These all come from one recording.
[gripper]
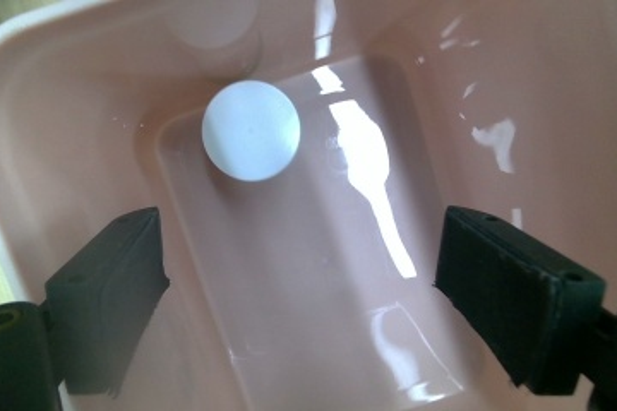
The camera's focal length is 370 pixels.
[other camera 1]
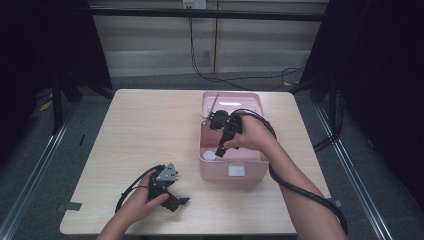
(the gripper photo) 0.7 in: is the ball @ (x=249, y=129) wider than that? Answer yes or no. yes
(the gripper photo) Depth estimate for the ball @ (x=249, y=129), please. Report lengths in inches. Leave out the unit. 5.9
